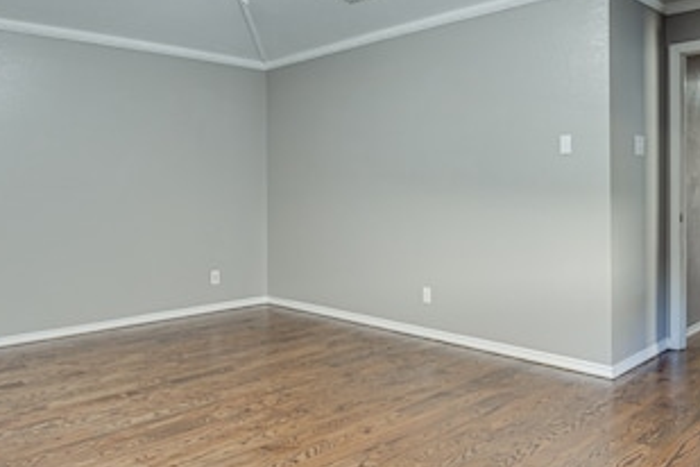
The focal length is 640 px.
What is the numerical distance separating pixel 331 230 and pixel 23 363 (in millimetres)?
2429

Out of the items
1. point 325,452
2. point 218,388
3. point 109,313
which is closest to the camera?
point 325,452

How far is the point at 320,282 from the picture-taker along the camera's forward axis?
5535 mm

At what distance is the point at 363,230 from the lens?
5.13m

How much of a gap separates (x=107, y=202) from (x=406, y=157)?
2334 mm

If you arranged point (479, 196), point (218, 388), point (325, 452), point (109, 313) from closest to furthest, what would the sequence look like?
1. point (325, 452)
2. point (218, 388)
3. point (479, 196)
4. point (109, 313)

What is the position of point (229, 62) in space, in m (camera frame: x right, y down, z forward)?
(-1.06, -1.54, 5.66)

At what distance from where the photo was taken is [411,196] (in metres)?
4.74

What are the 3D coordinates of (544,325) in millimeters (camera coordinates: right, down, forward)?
(1205, 556, 3950)

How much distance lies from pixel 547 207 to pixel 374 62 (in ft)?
6.12

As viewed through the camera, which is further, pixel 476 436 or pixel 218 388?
pixel 218 388

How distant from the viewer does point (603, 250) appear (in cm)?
366

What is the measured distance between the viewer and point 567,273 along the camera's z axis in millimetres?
3828

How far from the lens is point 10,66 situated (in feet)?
14.7

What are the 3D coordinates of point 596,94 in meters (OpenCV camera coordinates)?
(1.43, -0.81, 3.62)

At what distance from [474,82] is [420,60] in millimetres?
539

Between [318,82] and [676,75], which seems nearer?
[676,75]

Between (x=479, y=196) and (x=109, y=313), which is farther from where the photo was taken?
(x=109, y=313)

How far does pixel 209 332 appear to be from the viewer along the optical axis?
4.94 meters

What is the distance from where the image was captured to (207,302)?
5.64 metres

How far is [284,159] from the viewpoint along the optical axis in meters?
5.84

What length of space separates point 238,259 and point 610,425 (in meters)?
3.71

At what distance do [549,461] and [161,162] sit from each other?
3.88 meters
